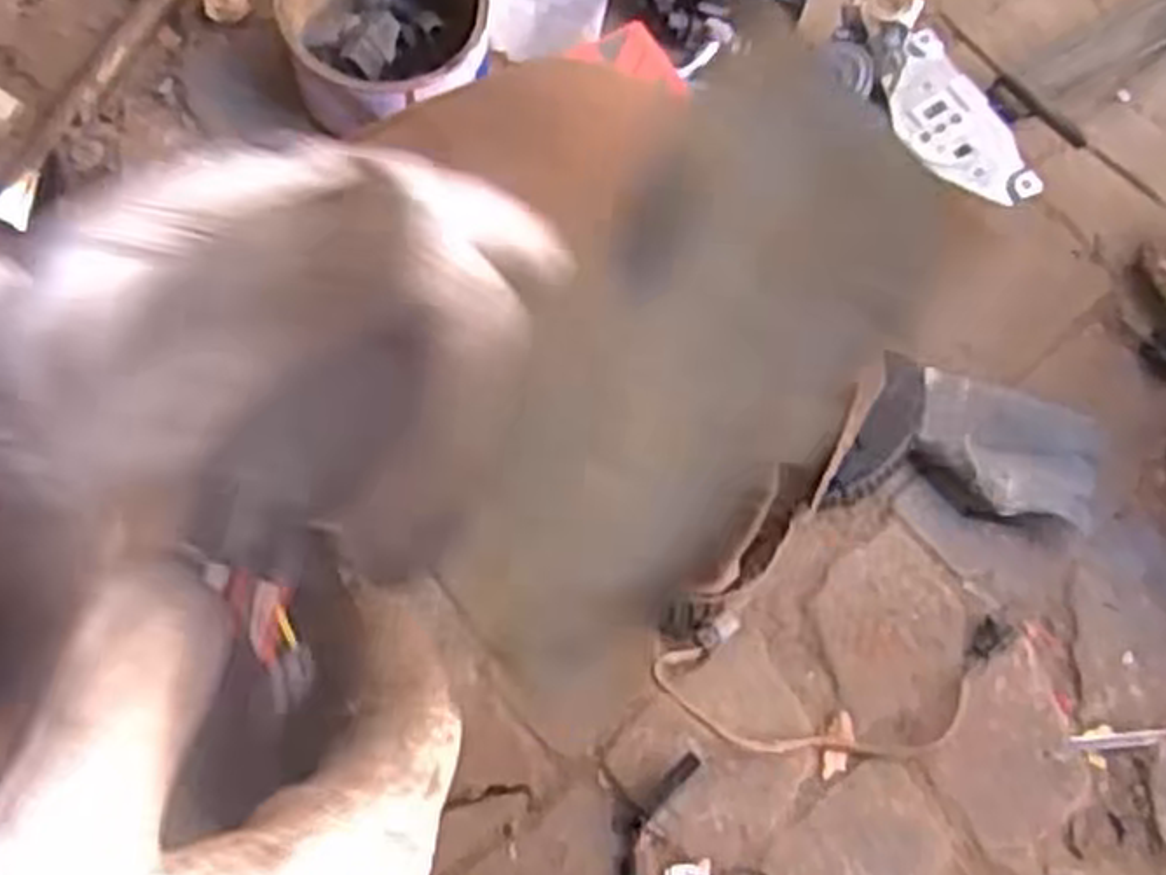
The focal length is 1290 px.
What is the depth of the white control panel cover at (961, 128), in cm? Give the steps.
Endpoints: (903, 39), (1034, 199)
True size ≈ 15.9 cm
Size in pixels = √((1034 - 903)² + (199 - 39)²) = 207 px
Depth = focal length · true size / size in pixels = 1290 · 15.9 / 207 = 99.1 cm
